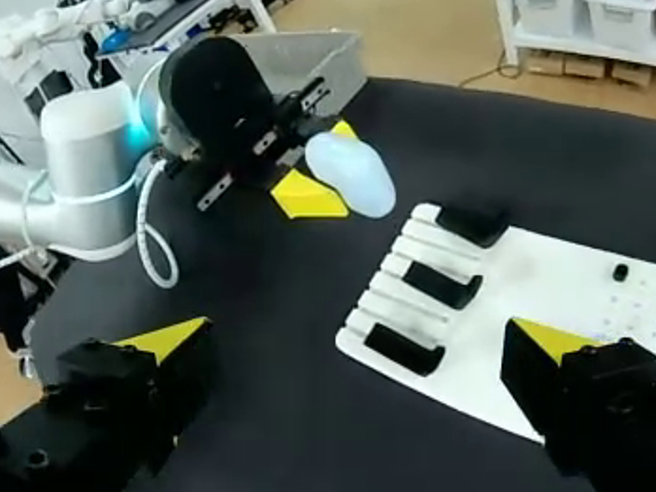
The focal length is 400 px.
Prompt: Which is closest to the camera between the held case at pixel x=351, y=174 and the surface at x=82, y=46?
Response: The held case at pixel x=351, y=174.

Prompt: Which one is farther, camera-wise: the surface at x=432, y=146 or the surface at x=370, y=164?
Response: The surface at x=432, y=146.

Prompt: Which of the surface at x=131, y=362 and the surface at x=590, y=306 is the camera farther from?
Response: The surface at x=590, y=306.

Prompt: Check whether the distance from the camera to the surface at x=498, y=468 is below 40 cm. Yes or no?
Response: Yes.

Prompt: So how far away from us is the surface at x=408, y=385 in this picture?
Response: Approx. 29.2 cm.

